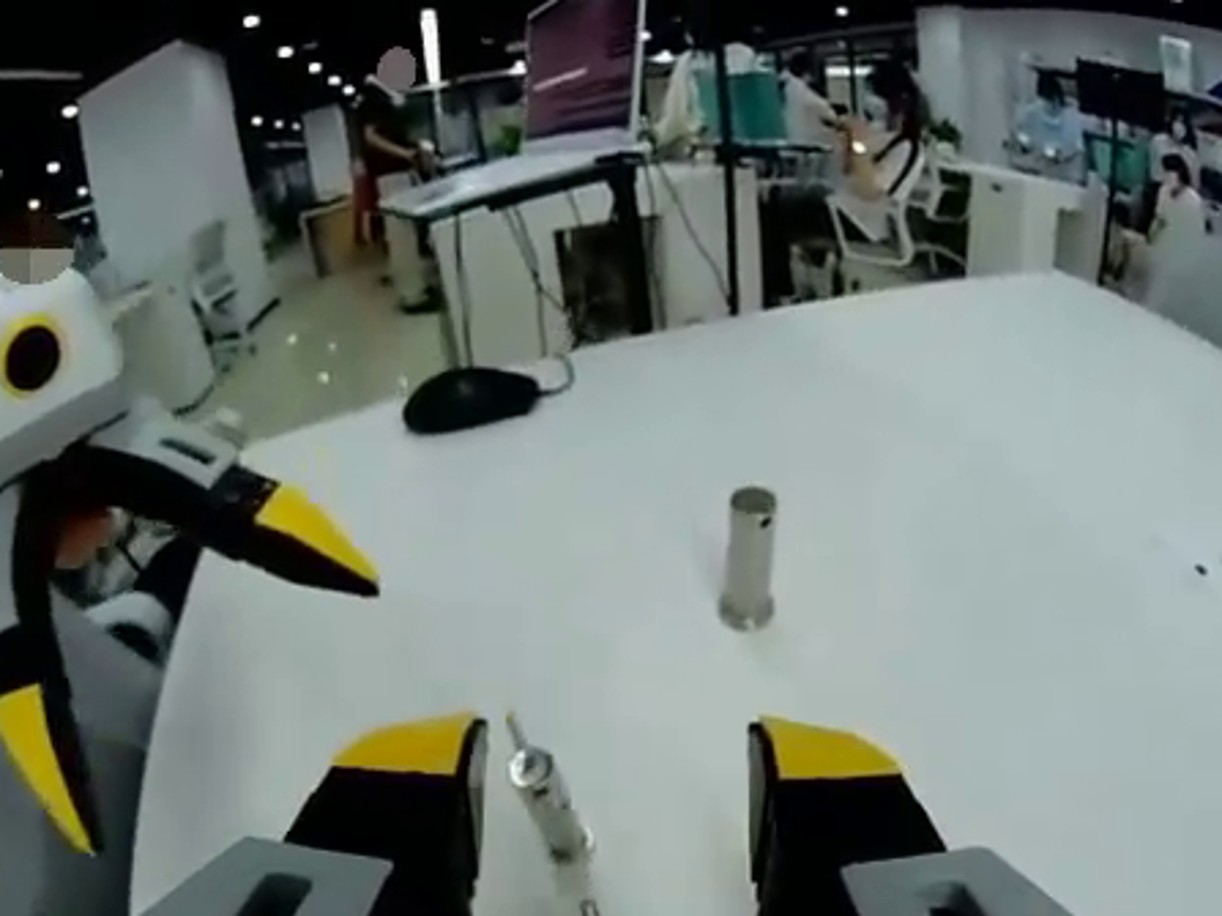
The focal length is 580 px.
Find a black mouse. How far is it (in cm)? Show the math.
Location: (466, 397)
Edges: (401, 410), (536, 383)
Size in pixels = √((536 - 401)² + (410 - 383)²) = 138 px
Actual size ≈ 10.9 cm
Distance = focal length · actual size / size in pixels = 580 · 10.9 / 138 = 45.8 cm
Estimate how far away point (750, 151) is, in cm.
158.4
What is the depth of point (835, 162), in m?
1.825
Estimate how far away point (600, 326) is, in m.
2.507
